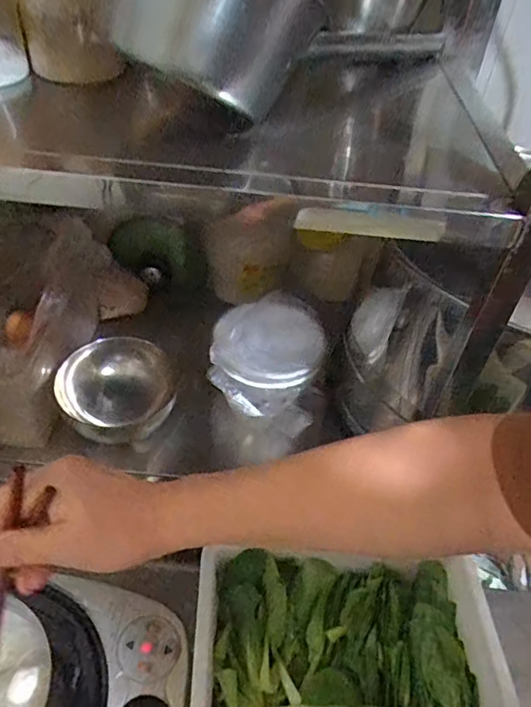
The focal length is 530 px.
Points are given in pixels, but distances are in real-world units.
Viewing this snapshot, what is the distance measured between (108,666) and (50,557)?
0.267 metres

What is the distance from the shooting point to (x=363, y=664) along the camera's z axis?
558mm

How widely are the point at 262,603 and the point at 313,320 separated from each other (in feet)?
1.184

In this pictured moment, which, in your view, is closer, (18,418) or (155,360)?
(18,418)

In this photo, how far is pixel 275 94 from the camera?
0.416m

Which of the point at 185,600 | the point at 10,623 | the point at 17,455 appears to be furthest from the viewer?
the point at 17,455

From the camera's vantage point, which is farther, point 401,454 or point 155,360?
point 155,360

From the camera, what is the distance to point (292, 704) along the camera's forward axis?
20.73 inches

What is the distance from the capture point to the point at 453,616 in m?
0.582

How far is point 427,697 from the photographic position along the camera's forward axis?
1.776ft

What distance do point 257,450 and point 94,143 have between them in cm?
43.2

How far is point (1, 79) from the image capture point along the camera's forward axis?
45.5 cm

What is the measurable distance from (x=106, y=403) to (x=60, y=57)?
401 mm

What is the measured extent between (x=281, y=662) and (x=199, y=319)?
531 millimetres

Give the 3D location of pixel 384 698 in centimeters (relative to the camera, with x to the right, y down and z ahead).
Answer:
(12.1, 35.2, 53.8)

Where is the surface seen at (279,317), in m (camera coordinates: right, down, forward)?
(0.019, -0.049, 0.723)

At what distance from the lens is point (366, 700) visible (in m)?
0.531

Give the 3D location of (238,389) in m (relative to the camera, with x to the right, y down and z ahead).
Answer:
(-0.036, 0.048, 0.699)

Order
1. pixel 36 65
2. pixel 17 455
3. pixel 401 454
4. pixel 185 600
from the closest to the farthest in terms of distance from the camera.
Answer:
pixel 401 454, pixel 36 65, pixel 185 600, pixel 17 455

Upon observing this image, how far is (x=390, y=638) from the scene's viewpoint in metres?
0.574

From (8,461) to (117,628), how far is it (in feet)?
0.790

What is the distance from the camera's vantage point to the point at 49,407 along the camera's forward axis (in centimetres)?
62.7

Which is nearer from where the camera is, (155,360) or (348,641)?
(348,641)
